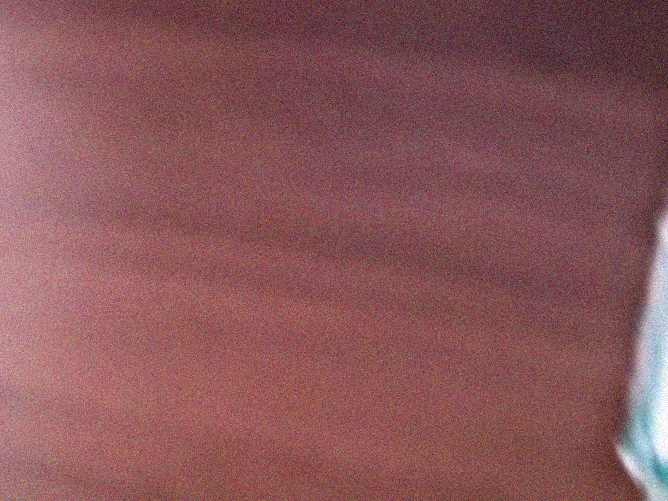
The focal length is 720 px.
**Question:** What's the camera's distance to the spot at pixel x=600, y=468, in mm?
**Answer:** 203

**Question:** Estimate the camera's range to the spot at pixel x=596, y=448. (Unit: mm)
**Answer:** 204

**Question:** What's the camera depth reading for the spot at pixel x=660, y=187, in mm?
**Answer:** 219

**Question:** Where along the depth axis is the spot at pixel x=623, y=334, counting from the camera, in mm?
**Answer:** 210

